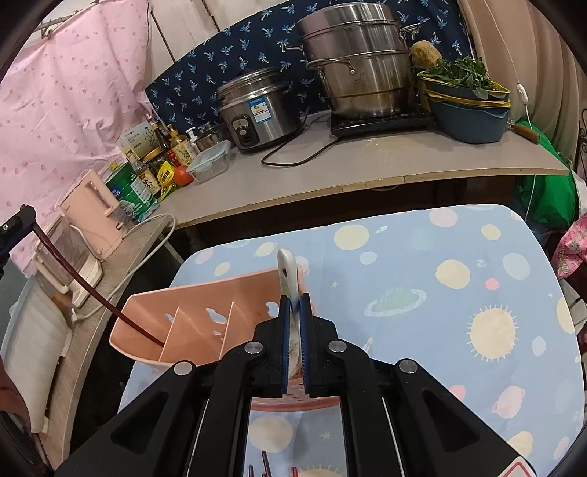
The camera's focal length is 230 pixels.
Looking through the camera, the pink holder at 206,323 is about 0.184 metres away.
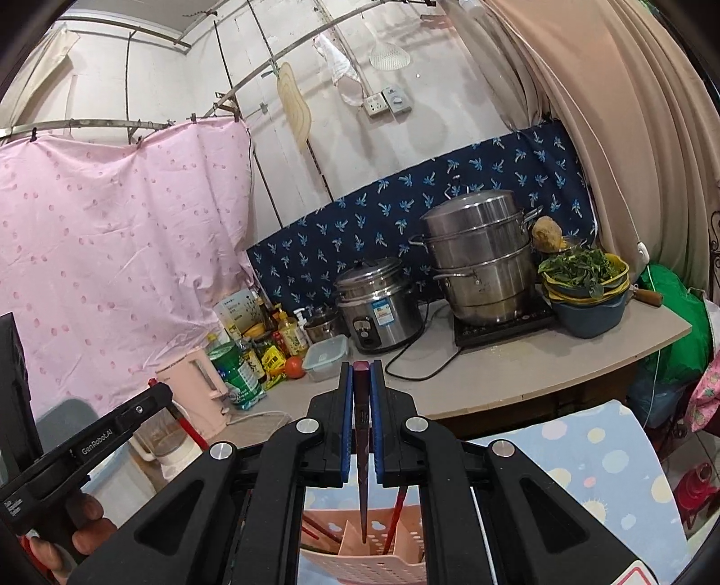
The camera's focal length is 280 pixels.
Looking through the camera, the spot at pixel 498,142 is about 0.782 metres away.
